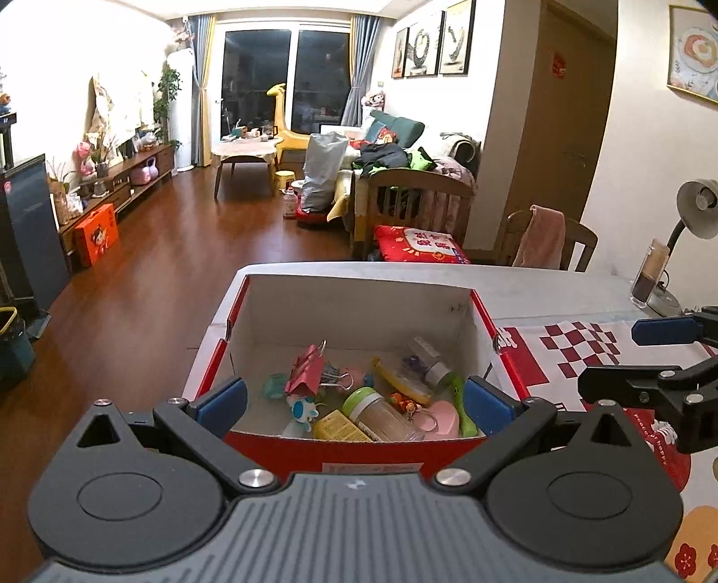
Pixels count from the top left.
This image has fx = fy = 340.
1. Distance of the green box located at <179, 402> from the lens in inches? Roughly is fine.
no green box visible
2. Tell me the distance between the camera and the box located at <359, 448>. Report lengths in inches. Roughly is fine.
about 9 in
3. Which lies at a shorter distance from the camera: the spot at <78, 304> or the spot at <271, 312>?
the spot at <271, 312>
